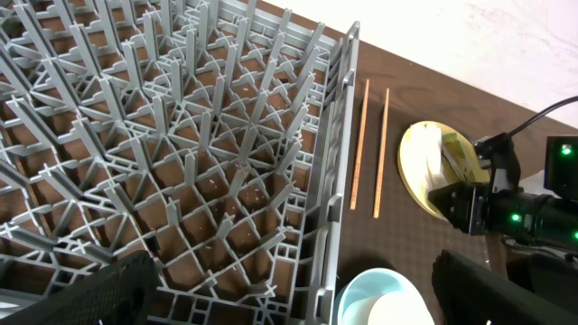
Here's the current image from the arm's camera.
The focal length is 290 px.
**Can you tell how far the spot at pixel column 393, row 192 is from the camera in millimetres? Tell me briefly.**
Roughly 461 millimeters from the viewpoint.

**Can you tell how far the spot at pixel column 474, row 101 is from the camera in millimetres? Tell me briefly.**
Roughly 631 millimeters from the viewpoint.

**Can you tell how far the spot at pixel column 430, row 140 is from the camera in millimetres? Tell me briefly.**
Roughly 520 millimeters from the viewpoint.

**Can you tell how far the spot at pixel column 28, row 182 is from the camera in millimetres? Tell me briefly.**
Roughly 305 millimeters from the viewpoint.

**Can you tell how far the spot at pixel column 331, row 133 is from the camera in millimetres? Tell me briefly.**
Roughly 395 millimeters from the viewpoint.

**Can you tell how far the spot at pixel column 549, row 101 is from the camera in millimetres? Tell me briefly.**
Roughly 655 millimeters from the viewpoint.

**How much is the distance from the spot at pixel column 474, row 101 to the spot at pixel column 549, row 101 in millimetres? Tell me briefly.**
Best guess: 187 millimeters.

